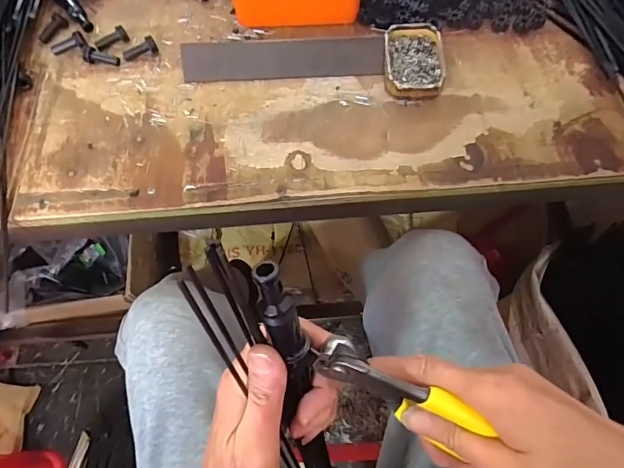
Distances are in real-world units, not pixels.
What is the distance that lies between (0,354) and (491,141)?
1.187 metres

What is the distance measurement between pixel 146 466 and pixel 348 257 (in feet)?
2.245

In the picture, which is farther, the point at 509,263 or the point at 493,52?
the point at 509,263

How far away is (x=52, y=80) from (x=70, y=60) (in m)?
0.031

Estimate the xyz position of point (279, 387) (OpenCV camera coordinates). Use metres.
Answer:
(-0.017, 0.081, 0.225)

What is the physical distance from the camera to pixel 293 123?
0.446 m

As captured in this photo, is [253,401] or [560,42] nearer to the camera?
[253,401]

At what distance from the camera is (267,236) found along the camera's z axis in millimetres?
1157

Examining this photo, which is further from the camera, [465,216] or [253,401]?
[465,216]

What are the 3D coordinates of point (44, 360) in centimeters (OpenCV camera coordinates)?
(-66.2, 31.4, 105.4)

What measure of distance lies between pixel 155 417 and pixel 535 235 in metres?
0.946

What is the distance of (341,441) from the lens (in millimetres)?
968

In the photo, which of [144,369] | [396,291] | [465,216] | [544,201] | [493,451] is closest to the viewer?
[493,451]

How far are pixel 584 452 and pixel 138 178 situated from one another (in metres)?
0.406

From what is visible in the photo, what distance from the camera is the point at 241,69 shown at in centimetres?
46.8

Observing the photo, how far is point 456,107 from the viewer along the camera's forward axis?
1.452 ft

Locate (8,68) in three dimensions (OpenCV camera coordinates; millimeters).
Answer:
(-320, -174, 449)

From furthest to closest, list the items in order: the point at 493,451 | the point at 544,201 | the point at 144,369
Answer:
1. the point at 544,201
2. the point at 144,369
3. the point at 493,451

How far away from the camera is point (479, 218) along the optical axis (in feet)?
3.643

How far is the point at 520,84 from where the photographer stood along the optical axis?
1.470ft

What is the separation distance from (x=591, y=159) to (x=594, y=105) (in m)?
0.067

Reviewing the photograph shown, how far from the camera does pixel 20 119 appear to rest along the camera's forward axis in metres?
0.453

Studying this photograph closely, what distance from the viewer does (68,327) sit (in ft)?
3.200
